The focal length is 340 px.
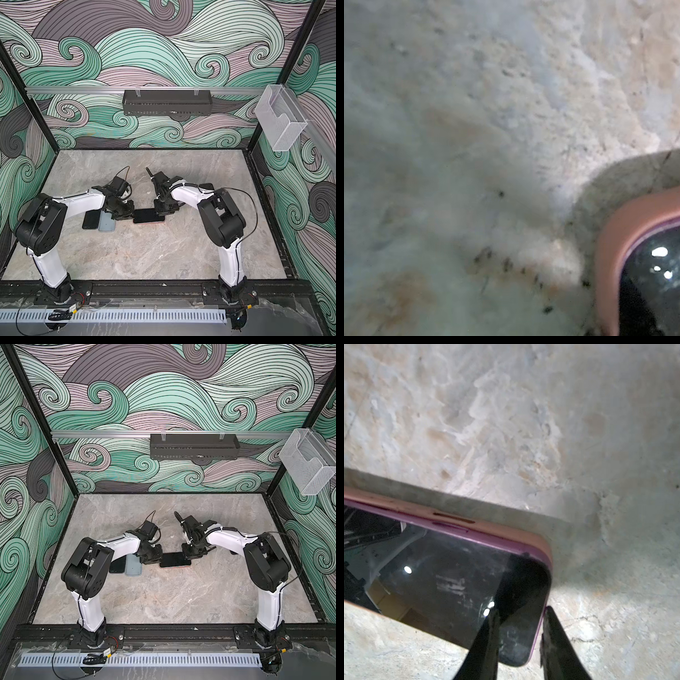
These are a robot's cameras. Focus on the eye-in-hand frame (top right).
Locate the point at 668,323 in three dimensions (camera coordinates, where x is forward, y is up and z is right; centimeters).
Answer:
(8.7, -4.0, 4.2)

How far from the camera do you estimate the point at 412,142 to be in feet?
0.24

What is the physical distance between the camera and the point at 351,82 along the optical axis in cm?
6.9

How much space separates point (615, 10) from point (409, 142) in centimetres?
4.7

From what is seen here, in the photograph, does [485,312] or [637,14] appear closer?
[637,14]

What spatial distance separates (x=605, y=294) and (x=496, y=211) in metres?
0.03

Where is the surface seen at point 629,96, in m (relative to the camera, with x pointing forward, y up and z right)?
(0.075, 0.016, 0.027)

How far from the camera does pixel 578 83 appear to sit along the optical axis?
73 millimetres

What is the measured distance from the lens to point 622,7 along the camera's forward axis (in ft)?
0.22

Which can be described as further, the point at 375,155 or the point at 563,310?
the point at 563,310

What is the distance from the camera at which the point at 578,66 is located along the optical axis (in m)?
0.07

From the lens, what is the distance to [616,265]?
76mm

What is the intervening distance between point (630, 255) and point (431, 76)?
0.05 m

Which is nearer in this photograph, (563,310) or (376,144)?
(376,144)

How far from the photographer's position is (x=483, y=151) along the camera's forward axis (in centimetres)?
7.6

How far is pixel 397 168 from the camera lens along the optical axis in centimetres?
7.5

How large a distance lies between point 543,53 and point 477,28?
0.01 m

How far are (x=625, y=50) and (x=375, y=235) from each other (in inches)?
2.43

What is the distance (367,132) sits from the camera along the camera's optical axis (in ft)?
0.23

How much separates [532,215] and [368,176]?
32mm

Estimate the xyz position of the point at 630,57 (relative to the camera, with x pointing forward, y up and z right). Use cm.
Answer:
(7.2, 2.3, 2.6)
